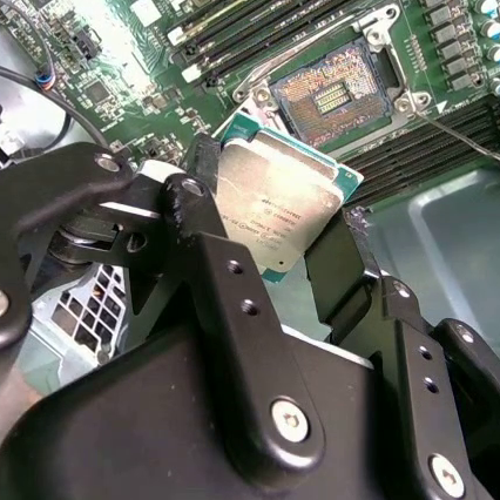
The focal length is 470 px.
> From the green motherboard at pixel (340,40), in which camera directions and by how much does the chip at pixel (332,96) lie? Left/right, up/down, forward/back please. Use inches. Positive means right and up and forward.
0.0, -1.0, 0.7
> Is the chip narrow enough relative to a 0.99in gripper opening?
No
